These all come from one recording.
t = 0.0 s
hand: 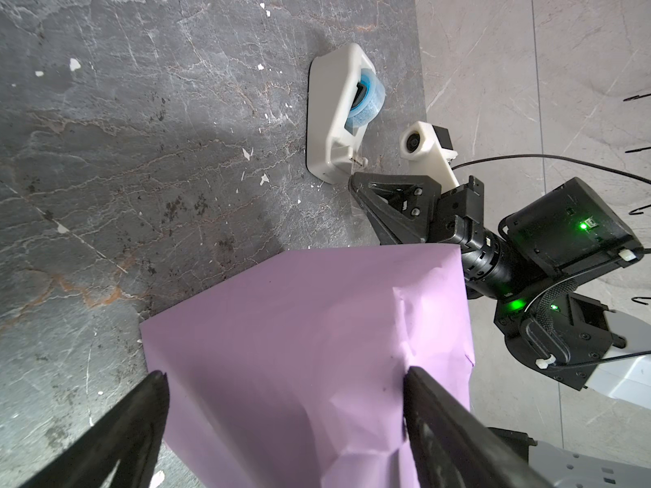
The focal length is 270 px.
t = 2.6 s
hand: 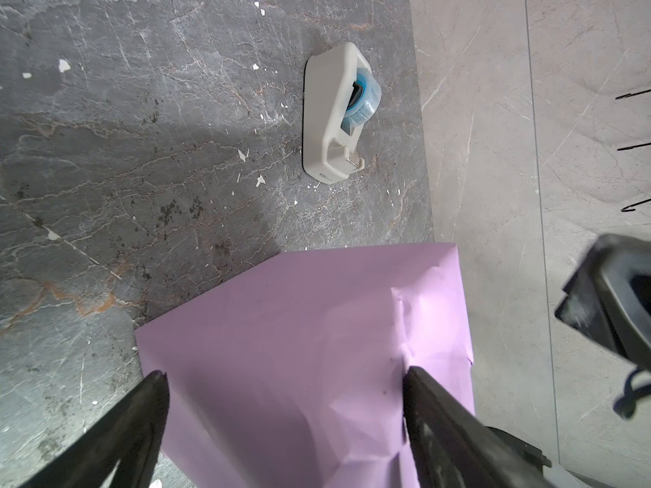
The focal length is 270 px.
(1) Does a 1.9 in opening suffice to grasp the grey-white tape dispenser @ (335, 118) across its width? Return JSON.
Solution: {"answer": false}
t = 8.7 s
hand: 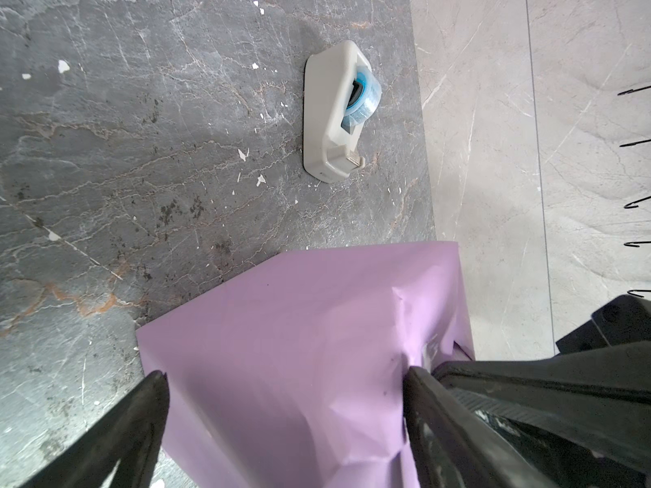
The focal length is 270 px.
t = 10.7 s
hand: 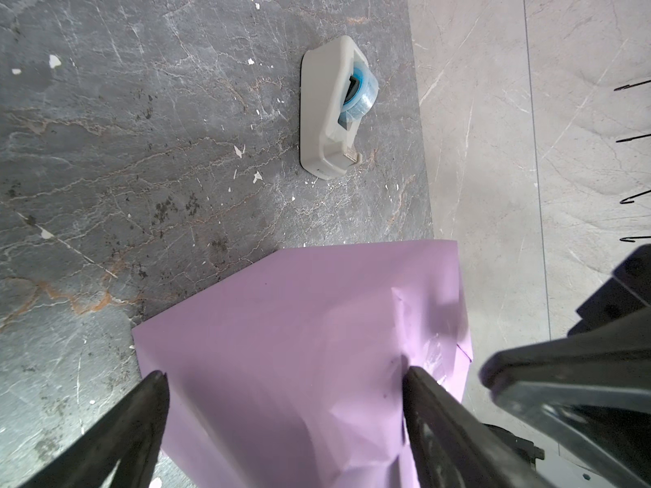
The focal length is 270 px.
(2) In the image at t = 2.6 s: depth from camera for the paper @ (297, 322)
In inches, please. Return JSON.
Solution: {"answer_in": 4.0}
